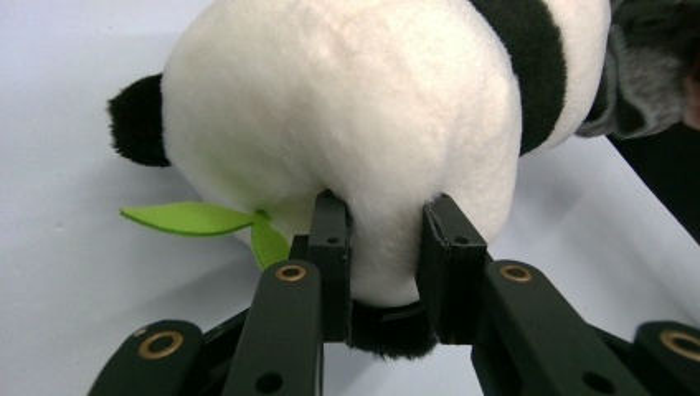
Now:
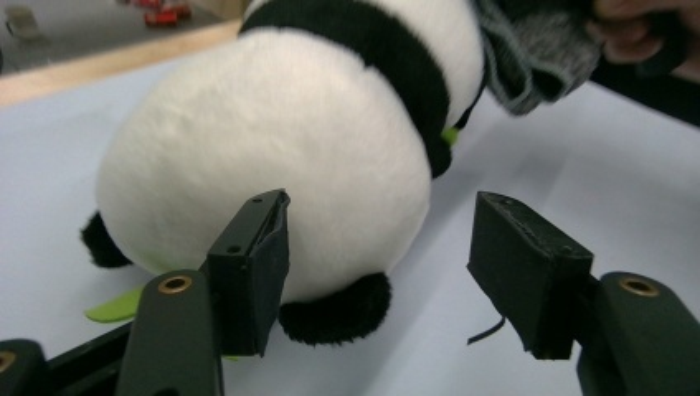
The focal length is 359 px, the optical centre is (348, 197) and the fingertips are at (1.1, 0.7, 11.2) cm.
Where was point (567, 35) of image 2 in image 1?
[668, 81]
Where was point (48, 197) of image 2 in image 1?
[68, 38]
